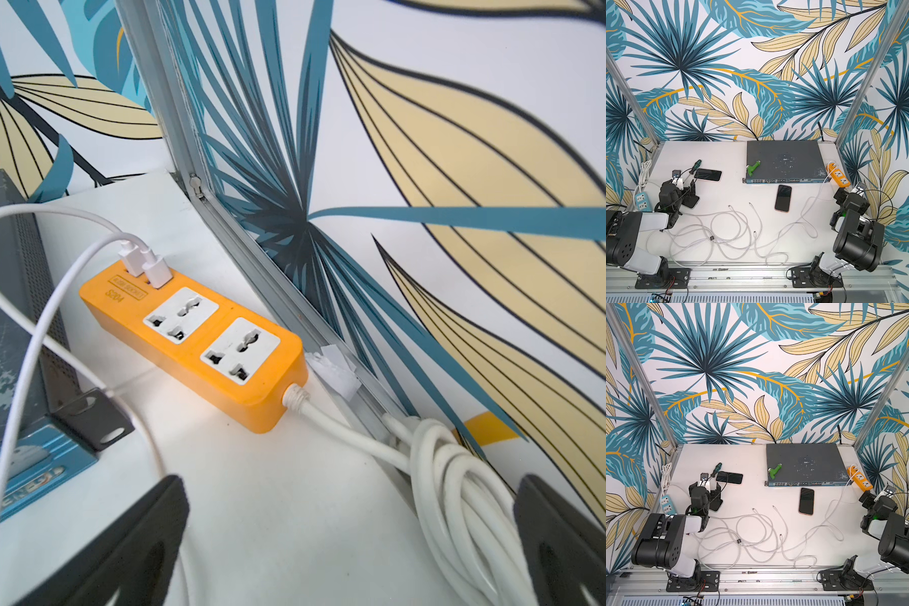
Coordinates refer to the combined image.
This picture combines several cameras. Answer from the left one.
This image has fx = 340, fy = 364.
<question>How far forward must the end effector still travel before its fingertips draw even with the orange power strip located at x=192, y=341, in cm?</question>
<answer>10.9 centimeters.</answer>
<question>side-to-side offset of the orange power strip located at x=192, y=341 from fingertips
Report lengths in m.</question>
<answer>0.096 meters to the left.</answer>
